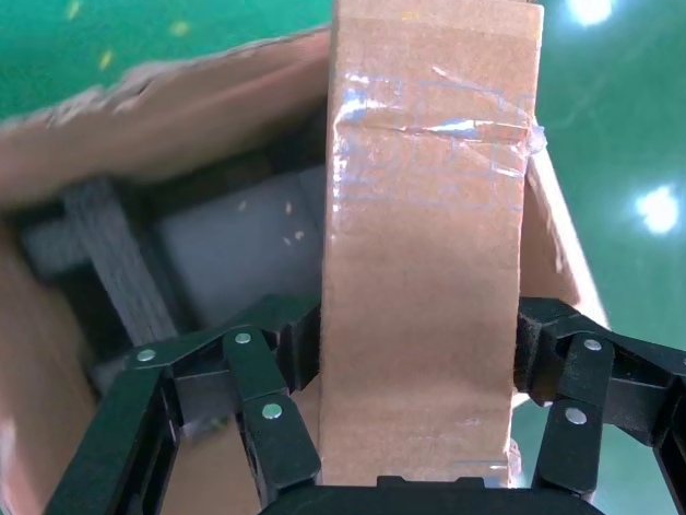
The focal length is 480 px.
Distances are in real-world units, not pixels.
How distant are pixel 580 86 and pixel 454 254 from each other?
0.57m

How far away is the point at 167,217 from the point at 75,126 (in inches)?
9.53

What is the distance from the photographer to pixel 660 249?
1.994ft

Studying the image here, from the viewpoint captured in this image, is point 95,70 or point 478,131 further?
point 95,70

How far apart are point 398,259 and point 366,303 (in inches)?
0.54

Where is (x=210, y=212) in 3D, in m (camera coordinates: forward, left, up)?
(0.554, 0.150, 0.051)

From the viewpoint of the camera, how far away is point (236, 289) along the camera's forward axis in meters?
0.56

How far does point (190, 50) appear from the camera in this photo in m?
0.51

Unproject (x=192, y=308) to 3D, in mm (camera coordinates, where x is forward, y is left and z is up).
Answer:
(557, 170, -59)

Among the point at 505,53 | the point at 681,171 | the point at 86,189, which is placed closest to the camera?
the point at 505,53

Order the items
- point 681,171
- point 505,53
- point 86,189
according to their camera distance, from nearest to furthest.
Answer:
point 505,53
point 86,189
point 681,171

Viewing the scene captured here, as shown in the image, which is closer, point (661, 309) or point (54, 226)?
point (54, 226)

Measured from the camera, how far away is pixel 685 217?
2.004 ft

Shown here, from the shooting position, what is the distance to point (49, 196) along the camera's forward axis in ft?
1.40

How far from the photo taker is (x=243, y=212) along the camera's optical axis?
0.56 m

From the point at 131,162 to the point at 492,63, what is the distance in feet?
1.24

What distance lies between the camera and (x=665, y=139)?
0.60 metres

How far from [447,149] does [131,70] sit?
0.48 meters

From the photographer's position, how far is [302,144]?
560 millimetres

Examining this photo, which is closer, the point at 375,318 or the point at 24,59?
the point at 375,318

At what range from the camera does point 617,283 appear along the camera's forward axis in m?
0.60

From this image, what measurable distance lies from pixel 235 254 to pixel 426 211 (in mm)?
465

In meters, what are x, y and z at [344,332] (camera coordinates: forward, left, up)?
(0.122, -0.001, -0.019)
